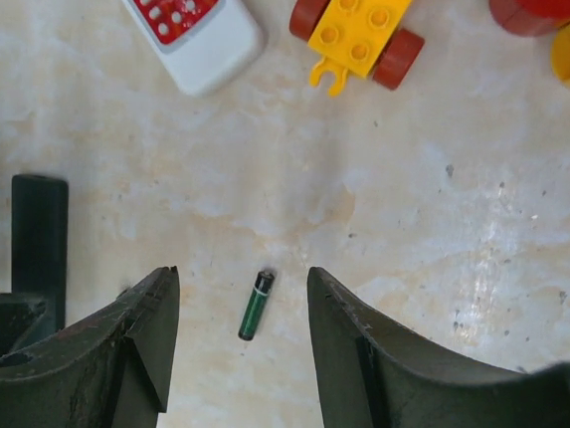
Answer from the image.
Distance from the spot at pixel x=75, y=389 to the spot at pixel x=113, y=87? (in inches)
9.2 in
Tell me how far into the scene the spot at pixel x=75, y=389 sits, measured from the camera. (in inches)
2.4 in
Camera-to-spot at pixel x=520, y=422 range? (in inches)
1.6 in
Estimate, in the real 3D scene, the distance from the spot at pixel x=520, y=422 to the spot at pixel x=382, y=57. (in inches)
7.2 in
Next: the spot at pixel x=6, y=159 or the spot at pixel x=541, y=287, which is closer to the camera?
the spot at pixel x=541, y=287
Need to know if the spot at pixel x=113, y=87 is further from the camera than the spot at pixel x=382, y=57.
yes
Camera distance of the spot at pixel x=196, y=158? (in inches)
9.9 in
